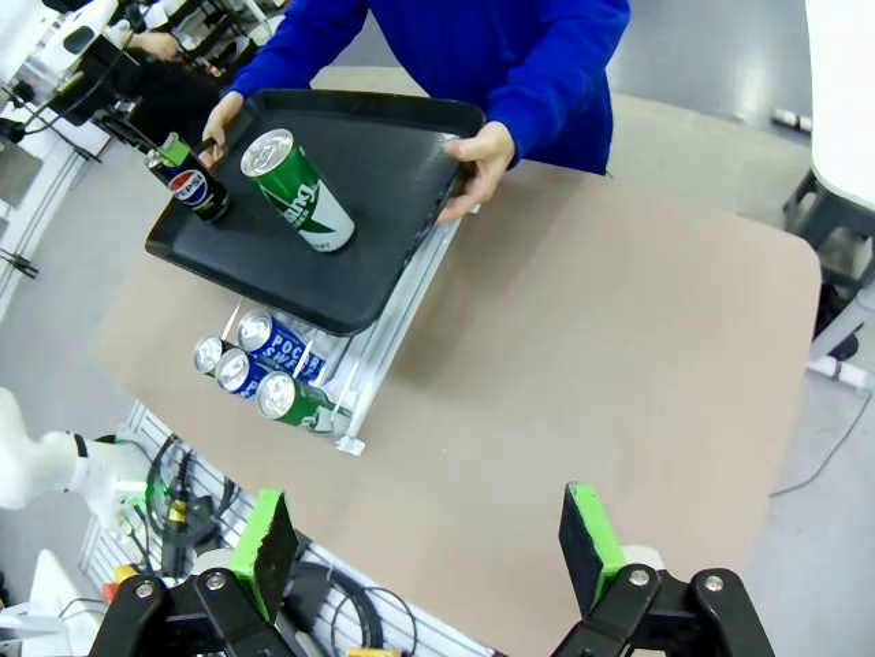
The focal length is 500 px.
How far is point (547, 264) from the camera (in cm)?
61.1
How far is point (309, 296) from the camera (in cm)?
50.0
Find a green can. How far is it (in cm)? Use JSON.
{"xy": [287, 400], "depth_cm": 50.4}
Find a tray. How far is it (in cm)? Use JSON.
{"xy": [375, 144], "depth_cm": 55.4}
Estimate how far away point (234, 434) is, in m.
0.688
